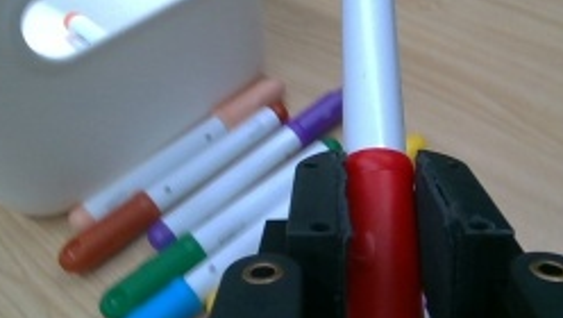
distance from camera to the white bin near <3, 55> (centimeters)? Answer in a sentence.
In camera coordinates, the white bin near <3, 55> has a depth of 18.2 cm.
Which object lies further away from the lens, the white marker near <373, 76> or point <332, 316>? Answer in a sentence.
Between point <332, 316> and the white marker near <373, 76>, the one that lies farther from the camera is the white marker near <373, 76>.
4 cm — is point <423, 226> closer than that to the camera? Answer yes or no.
No.
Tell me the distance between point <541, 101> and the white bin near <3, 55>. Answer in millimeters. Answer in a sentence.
Between point <541, 101> and the white bin near <3, 55>, the distance is 271 mm.
